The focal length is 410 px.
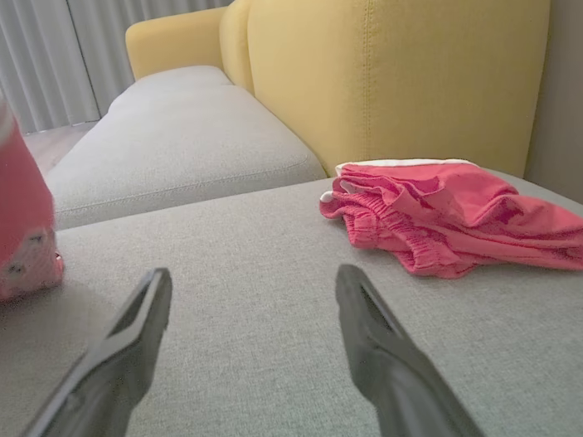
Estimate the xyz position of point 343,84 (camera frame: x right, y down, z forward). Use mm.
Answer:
(79, -209, 663)

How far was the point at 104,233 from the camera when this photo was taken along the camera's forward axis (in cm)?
41.4

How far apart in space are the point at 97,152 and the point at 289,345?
2.453 ft

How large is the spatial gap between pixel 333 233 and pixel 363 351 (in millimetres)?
283

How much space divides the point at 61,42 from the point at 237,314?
3.80 meters

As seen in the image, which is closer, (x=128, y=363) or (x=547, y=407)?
(x=128, y=363)

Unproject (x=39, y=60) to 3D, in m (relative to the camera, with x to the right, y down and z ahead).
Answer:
(-2.070, -1.310, 3.210)

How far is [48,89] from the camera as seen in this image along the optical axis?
10.860ft

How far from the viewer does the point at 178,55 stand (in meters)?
2.73

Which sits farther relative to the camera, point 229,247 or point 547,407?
point 229,247

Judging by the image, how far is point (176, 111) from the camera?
111.1 cm

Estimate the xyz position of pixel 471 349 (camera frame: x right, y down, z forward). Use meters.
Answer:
(0.103, 0.075, 0.240)

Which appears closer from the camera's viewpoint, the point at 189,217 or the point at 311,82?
the point at 189,217

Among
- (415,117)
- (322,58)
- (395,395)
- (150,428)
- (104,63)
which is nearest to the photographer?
(395,395)

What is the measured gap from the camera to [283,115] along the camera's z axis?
1.10 m

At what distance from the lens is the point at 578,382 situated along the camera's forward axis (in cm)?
21.9

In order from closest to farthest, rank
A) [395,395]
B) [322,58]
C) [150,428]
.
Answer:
[395,395]
[150,428]
[322,58]

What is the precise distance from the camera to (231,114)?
1024 mm

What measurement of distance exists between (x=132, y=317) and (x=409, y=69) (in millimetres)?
610

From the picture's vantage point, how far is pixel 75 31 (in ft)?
10.58

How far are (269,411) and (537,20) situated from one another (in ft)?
2.21

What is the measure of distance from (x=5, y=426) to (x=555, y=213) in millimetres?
369

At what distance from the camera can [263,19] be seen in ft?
4.10
